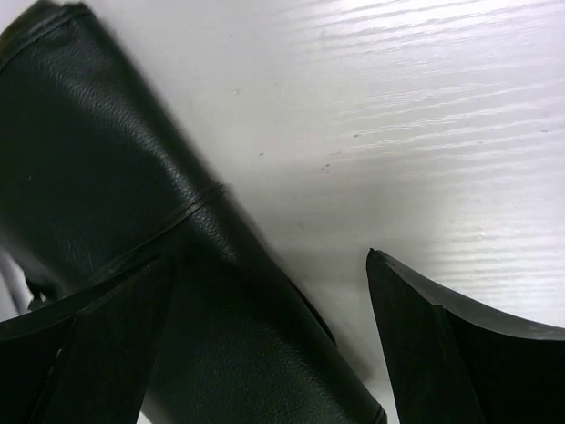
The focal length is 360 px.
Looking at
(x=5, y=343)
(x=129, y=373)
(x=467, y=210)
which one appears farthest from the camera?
(x=467, y=210)

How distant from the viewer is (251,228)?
171 mm

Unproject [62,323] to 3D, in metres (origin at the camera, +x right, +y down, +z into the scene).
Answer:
(-0.048, 0.024, 0.078)

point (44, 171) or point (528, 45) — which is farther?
point (44, 171)

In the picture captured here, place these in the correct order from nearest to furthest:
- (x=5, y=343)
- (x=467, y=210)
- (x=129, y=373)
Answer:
(x=5, y=343), (x=129, y=373), (x=467, y=210)

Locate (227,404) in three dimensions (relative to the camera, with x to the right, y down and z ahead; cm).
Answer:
(-2.6, 9.0, 16.8)

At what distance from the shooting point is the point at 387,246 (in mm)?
157

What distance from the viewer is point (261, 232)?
171 mm

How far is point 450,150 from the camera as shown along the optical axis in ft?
0.46

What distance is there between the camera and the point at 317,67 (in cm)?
14.3

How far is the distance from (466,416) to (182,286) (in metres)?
0.12

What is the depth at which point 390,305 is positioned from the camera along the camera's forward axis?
11.9 cm

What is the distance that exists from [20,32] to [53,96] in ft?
0.10

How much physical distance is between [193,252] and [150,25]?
0.10 m

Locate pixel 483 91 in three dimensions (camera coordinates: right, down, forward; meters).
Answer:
(0.074, -0.044, 0.132)

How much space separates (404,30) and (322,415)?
0.16 meters

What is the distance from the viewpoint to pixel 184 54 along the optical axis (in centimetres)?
15.5

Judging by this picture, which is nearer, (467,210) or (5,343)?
(5,343)

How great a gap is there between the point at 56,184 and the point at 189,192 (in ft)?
0.21

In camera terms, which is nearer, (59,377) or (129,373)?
(59,377)

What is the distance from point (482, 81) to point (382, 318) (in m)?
0.09

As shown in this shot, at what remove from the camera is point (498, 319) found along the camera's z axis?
0.08m

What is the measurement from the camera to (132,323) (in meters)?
0.11
